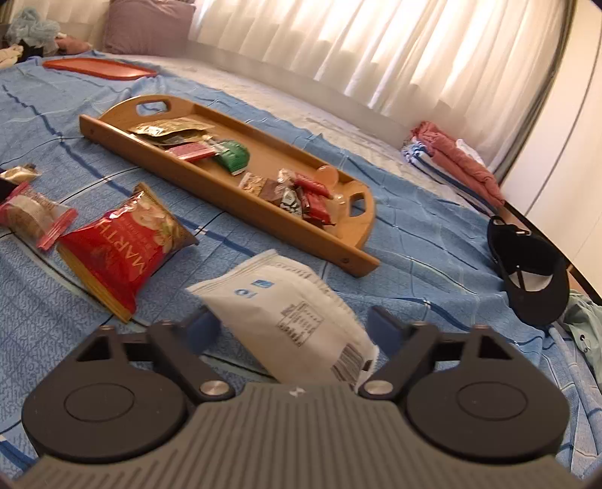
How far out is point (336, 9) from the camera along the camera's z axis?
1.17 m

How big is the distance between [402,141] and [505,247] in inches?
45.95

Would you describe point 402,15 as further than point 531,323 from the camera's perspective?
Yes

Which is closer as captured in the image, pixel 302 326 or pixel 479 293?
pixel 302 326

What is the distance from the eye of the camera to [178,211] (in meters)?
0.22

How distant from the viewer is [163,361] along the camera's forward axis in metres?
0.07

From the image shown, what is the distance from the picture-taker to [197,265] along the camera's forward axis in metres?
0.18

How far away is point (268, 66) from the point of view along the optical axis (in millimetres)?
1421

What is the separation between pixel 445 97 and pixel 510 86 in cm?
47.5

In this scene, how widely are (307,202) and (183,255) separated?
0.500ft

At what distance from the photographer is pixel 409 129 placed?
57.84 inches

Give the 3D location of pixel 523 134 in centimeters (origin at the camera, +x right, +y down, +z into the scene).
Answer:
(136.0, -64.0, 119.9)

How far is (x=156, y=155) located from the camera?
0.790ft

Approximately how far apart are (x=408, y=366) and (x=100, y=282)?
5.75 inches

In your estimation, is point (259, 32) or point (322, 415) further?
point (259, 32)

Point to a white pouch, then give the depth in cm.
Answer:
(289, 312), 12.9 cm

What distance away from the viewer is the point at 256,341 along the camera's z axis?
0.12 meters

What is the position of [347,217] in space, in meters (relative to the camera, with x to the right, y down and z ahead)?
(0.058, -0.026, 0.326)
